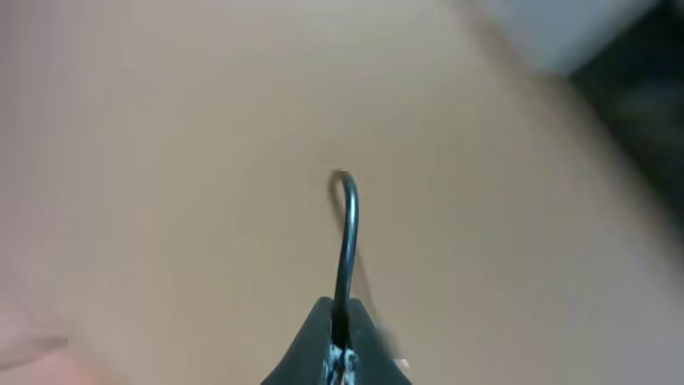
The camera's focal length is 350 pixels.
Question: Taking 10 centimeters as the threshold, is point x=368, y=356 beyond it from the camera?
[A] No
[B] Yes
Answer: A

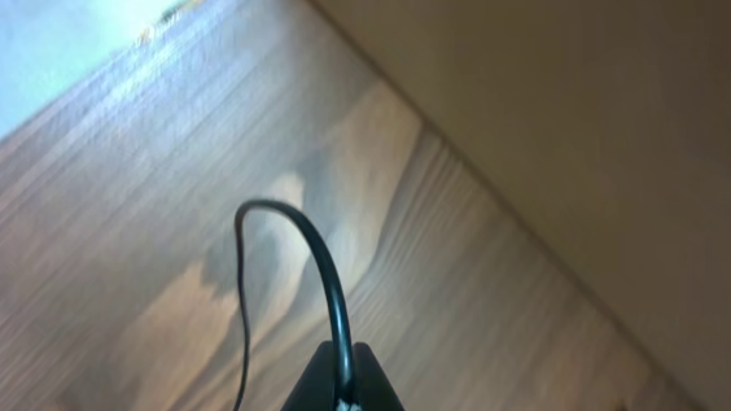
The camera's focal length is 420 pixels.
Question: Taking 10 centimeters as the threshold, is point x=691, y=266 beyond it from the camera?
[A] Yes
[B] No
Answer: A

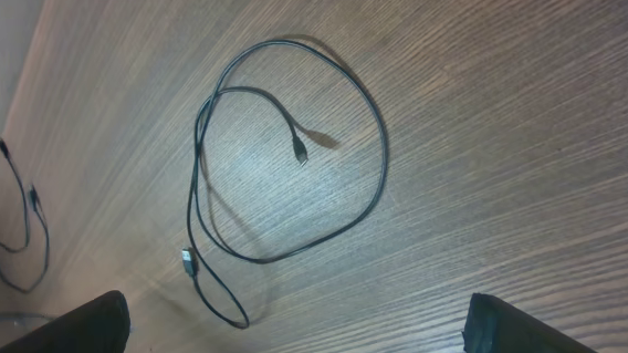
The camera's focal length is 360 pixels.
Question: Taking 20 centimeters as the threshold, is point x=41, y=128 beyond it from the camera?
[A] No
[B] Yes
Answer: B

